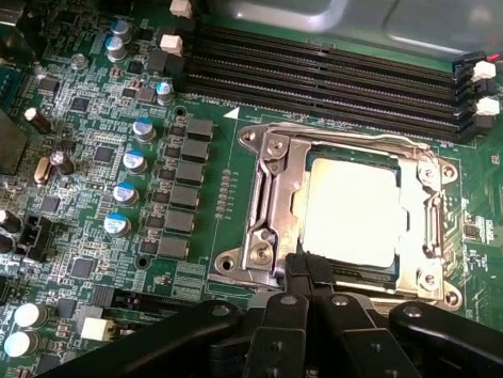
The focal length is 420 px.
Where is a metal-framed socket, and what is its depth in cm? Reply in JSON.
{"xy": [260, 213], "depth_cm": 17.1}
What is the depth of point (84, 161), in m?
0.173
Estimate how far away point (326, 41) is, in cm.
21.2
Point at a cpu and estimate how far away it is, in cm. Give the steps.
Location: (352, 209)
Edge pixels: (303, 205), (407, 221)
Span in pixels = √((407 − 303)² + (221 − 205)²) = 105 px
True span ≈ 4.5 cm
Distance from the camera = focal length × true span / span in pixels = 420 × 4.5 / 105 = 18.0 cm
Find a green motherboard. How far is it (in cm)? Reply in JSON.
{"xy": [92, 157], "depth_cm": 17.4}
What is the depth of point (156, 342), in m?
0.087
